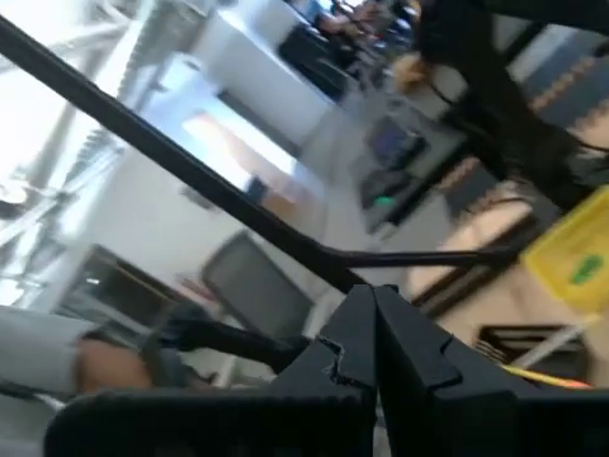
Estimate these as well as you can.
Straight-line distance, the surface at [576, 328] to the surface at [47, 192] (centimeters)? About 519.3 centimeters apart.
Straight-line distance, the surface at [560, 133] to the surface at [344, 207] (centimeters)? About 368.0 centimeters apart.
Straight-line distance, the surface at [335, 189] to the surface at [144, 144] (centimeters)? About 429.1 centimeters apart.
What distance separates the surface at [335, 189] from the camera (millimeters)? About 4860 millimeters.
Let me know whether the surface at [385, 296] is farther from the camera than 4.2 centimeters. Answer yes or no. Yes
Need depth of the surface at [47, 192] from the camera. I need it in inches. 181.8 inches.
